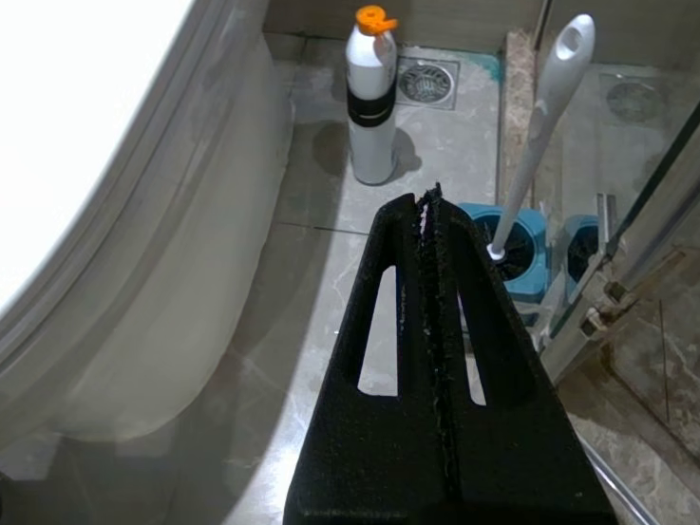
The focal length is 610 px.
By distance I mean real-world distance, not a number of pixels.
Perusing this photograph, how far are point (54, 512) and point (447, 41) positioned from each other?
820 mm

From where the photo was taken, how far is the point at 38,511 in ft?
2.215

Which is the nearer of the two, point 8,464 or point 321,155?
point 8,464

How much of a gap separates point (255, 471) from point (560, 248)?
0.406 metres

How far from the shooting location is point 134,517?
0.669 meters

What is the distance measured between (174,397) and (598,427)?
0.461 m

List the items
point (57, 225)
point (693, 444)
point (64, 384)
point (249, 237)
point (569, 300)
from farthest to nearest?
point (249, 237), point (693, 444), point (569, 300), point (64, 384), point (57, 225)

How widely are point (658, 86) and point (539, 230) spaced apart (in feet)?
0.816

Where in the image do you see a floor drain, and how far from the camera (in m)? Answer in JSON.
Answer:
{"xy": [426, 81], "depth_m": 0.918}

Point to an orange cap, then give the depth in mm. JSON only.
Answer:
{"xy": [370, 19], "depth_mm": 616}

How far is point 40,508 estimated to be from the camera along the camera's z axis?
26.65 inches

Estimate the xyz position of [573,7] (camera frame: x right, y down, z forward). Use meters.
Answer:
(0.291, -0.335, 0.780)

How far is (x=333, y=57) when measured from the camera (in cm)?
94.5

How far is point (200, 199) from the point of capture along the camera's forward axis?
631mm

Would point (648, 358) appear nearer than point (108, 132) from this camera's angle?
No

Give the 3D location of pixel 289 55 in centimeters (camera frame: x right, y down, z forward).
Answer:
(-9.7, -32.6, 95.0)

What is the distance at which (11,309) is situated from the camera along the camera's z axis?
1.036 ft

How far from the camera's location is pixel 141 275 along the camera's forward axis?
435mm

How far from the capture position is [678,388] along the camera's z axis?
67.6 cm
